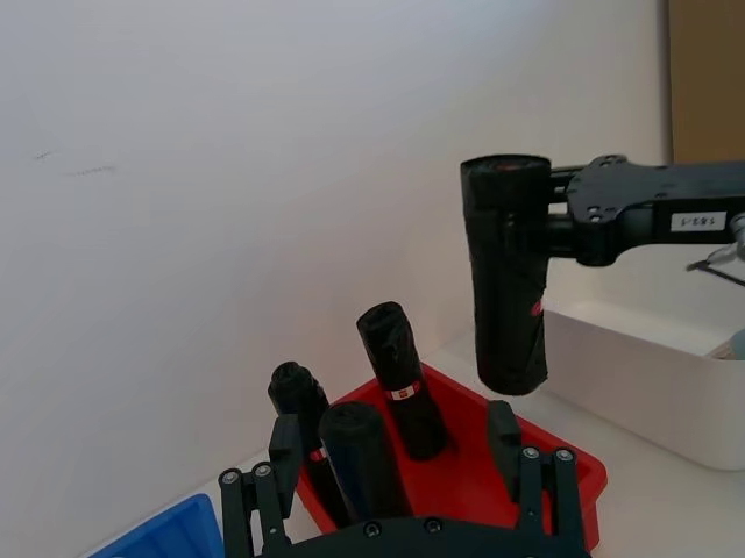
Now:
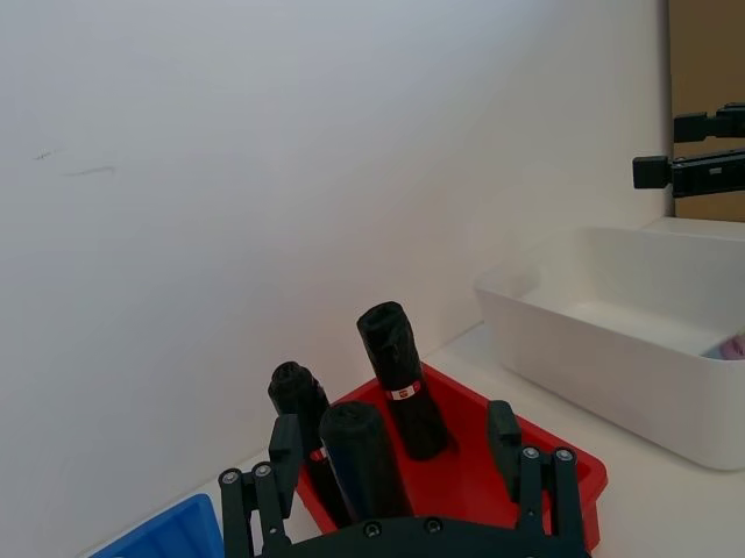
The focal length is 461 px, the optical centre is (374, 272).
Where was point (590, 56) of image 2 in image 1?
[590, 55]
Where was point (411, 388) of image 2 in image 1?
[411, 388]
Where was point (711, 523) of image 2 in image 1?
[712, 524]
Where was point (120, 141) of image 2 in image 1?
[119, 140]
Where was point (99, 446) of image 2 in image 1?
[98, 447]
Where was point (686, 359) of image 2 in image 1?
[686, 359]
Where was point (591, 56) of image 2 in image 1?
[592, 55]
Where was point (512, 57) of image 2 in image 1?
[512, 56]
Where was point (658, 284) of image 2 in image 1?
[658, 283]
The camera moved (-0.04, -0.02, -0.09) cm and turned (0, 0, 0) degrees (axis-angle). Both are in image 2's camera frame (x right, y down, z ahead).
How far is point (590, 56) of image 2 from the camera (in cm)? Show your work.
Same point in image 1: (590, 55)
Lens distortion: small
With the camera's turn undone = (590, 55) rotated by (0, 0, 0) degrees = (590, 55)
Disparity in y = 55 − 56 = -1 px, too small to triangulate
Depth ≈ 67.6 cm
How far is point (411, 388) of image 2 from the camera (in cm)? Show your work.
Same point in image 1: (411, 388)
Lens distortion: small
With the camera's turn undone = (411, 388) rotated by (0, 0, 0) degrees = (411, 388)
Disparity in x = 411 − 411 = 0 px, too small to triangulate
Depth ≈ 41.4 cm
